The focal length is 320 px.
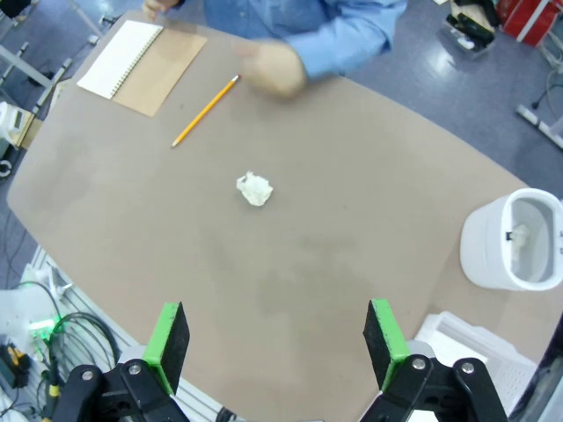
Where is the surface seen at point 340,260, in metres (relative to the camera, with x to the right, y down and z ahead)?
(0.090, 0.065, 0.484)

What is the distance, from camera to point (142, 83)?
59.0 centimetres

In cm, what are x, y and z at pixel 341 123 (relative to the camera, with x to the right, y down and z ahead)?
(10.1, -16.1, 52.2)

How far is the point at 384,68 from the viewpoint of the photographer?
1.502 meters

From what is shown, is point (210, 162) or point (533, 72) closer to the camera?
point (210, 162)

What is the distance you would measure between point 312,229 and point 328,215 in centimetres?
3.2

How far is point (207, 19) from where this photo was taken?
64.5cm

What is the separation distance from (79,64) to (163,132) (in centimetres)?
179.2

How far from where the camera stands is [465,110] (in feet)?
4.633

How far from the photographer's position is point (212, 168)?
0.535 meters

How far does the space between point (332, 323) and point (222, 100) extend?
43.4 cm

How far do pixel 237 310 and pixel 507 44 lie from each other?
86.03 inches

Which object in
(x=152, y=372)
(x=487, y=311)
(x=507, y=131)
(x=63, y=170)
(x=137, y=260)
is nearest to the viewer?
(x=152, y=372)

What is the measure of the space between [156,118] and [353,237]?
43.0 centimetres

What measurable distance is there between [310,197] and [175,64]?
1.314ft

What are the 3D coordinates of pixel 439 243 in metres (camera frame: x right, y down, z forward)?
(0.251, 0.040, 0.469)

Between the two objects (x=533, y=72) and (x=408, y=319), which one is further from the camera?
(x=533, y=72)

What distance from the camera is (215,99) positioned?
0.553 m

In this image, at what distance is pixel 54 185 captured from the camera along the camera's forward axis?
580 millimetres

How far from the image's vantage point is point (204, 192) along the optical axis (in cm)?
52.9

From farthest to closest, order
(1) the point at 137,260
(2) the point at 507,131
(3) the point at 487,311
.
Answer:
(2) the point at 507,131
(1) the point at 137,260
(3) the point at 487,311

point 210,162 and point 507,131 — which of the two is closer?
point 210,162

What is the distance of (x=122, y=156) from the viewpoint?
565 mm
